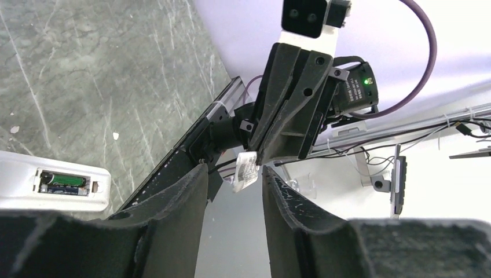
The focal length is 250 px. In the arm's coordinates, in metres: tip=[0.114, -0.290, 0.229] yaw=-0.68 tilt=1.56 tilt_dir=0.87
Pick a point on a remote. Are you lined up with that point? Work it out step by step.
Remote: pixel (35, 191)
Where the gripper would land, going straight down: (234, 169)
Gap right in the image ≈ -0.024 m
Gap up in the image ≈ 0.019 m, ignoring height (the point only appears below the landing spot because of the viewpoint)
Image right, in the arm's axes = (cos(yaw), sin(yaw)) = (cos(-0.68), sin(-0.68)) = (0.778, -0.629)
Image up, in the arm's axes = (-sin(yaw), cos(yaw)) = (0.629, 0.778)
Move = gap right × image right + gap up × image up = -0.024 × (0.778, -0.629) + 0.019 × (0.629, 0.778) = (-0.007, 0.030) m
Target = tip + move = (0.114, -0.290) + (-0.007, 0.030) = (0.107, -0.260) m
Length of the move = √((-0.007)² + 0.030²) = 0.031 m
Lined up (within 0.02 m)? 0.031 ≥ 0.02, so no
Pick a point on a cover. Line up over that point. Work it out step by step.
Cover: pixel (246, 171)
Where the gripper would land, going straight down: (234, 169)
Gap right in the image ≈ 0.011 m
Gap up in the image ≈ 0.004 m
Image right, in the arm's axes = (cos(yaw), sin(yaw)) = (cos(-0.68), sin(-0.68)) = (0.778, -0.629)
Image up, in the arm's axes = (-sin(yaw), cos(yaw)) = (0.629, 0.778)
Move = gap right × image right + gap up × image up = 0.011 × (0.778, -0.629) + 0.004 × (0.629, 0.778) = (0.011, -0.004) m
Target = tip + move = (0.114, -0.290) + (0.011, -0.004) = (0.125, -0.294) m
Length of the move = √(0.011² + (-0.004)²) = 0.012 m
Lined up already (within 0.02 m)? 0.012 < 0.02, so yes
